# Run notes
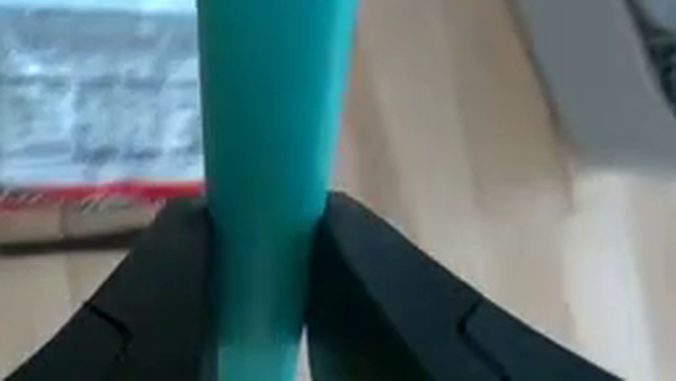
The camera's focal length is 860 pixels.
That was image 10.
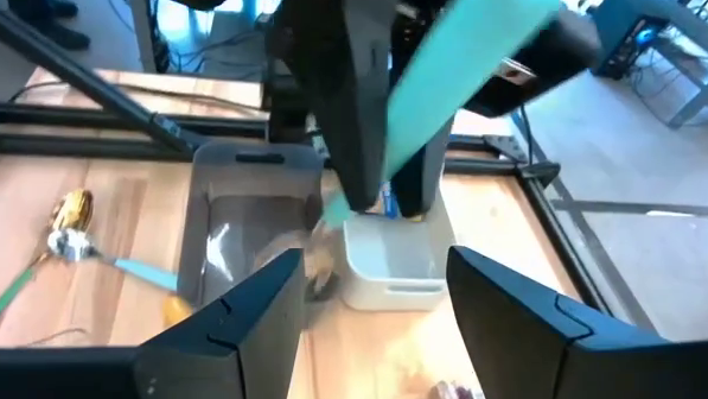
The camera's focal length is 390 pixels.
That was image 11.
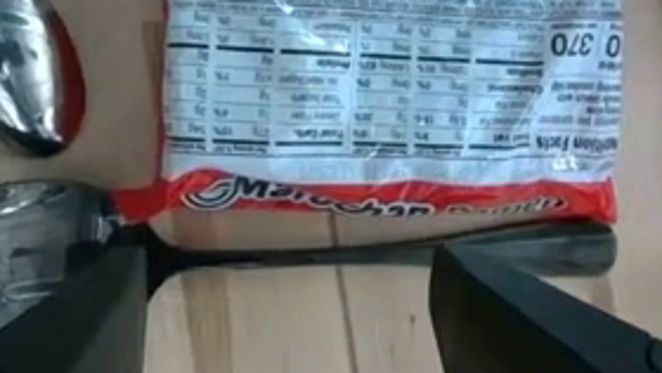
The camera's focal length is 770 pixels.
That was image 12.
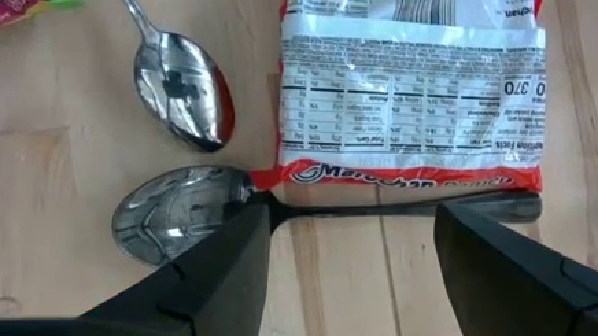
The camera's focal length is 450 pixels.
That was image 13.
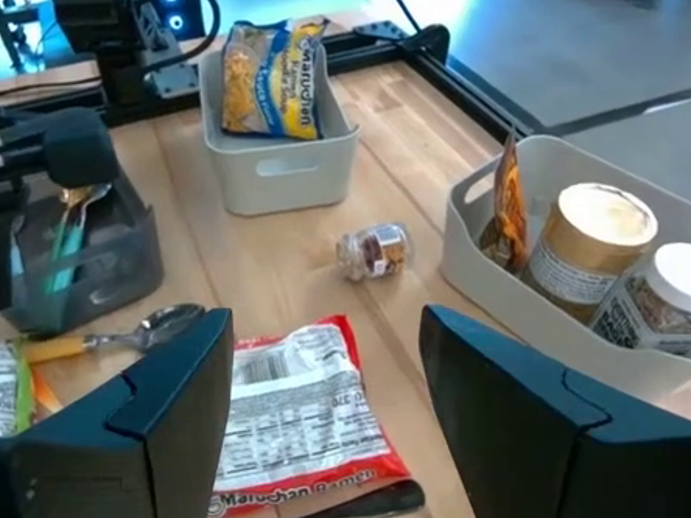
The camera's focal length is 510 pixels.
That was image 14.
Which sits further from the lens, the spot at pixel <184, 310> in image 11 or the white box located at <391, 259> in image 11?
the white box located at <391, 259> in image 11
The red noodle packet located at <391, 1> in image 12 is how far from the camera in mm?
190 mm
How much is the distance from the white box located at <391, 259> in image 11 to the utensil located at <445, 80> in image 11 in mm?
384 mm
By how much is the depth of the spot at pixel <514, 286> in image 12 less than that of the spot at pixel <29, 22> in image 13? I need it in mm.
90 mm
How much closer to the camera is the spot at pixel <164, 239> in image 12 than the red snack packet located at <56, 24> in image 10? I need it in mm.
41 mm
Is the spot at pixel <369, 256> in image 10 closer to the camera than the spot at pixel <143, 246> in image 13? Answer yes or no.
yes
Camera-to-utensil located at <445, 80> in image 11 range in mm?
98 mm
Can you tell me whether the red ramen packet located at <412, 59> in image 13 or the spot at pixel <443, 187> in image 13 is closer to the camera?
the red ramen packet located at <412, 59> in image 13
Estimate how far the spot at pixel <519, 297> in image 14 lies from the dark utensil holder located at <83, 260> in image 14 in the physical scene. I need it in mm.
319 mm
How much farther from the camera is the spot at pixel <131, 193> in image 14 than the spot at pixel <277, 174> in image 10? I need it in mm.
315 mm
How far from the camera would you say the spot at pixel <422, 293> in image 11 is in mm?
386 mm
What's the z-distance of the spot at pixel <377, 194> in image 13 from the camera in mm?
214 mm
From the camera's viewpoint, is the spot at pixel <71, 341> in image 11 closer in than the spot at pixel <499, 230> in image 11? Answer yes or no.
yes
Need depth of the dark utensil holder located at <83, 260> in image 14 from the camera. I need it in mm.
356 mm
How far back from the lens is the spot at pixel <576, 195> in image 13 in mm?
236 mm
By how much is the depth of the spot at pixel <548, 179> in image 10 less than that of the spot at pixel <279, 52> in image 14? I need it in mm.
110 mm
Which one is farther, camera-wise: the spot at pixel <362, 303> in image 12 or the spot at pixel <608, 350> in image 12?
the spot at pixel <362, 303> in image 12
